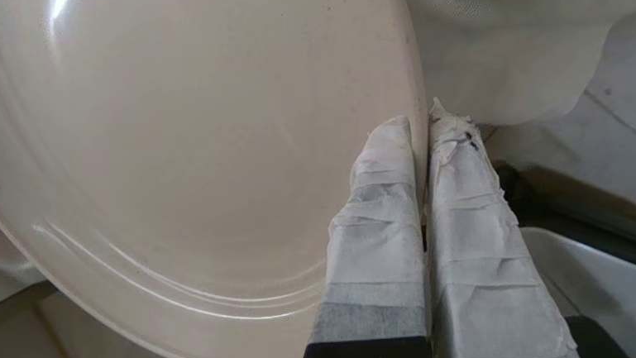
Estimate the real-world distance between the spot at pixel (555, 217) and the spot at pixel (141, 84). -> 354 millimetres
If I'm looking through this camera, how far away is the spot at pixel (15, 85)? -> 217 millimetres
Next: depth of the spot at pixel (141, 84) minus depth of the spot at pixel (345, 35). -> 44 millimetres
Depth check: which is nearer the camera, the spot at pixel (122, 220) or the spot at pixel (568, 226)? -> the spot at pixel (122, 220)
